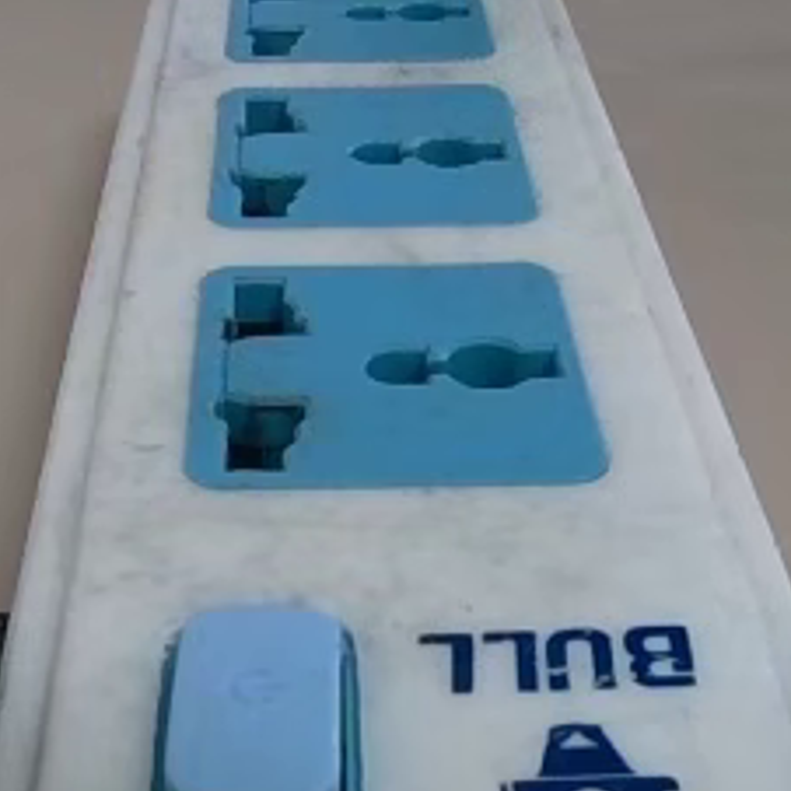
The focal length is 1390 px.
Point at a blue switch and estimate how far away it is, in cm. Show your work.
Pixel: (257, 768)
Endpoints: (162, 735), (355, 735)
Apparent span = 355 - 162 = 193 px
True span ~ 1.2 cm
Depth = focal length * true span / apparent span = 1390 * 1.2 / 193 = 8.6 cm
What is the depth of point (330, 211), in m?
0.139
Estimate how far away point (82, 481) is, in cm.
11.0
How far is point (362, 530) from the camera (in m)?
0.102
